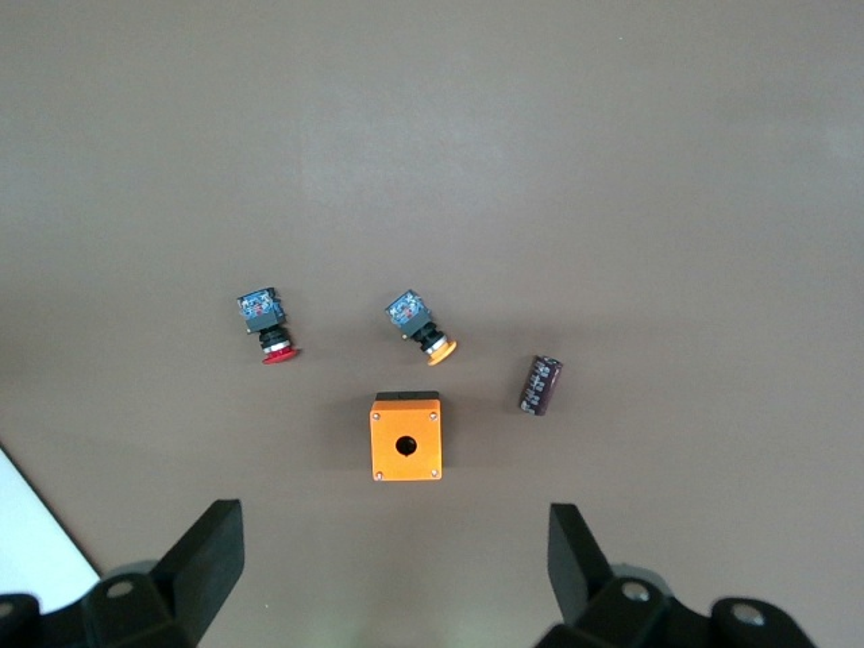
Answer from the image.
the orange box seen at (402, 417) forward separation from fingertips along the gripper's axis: 14.5 inches.
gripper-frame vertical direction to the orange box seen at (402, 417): Down.
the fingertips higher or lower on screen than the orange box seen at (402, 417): Lower.
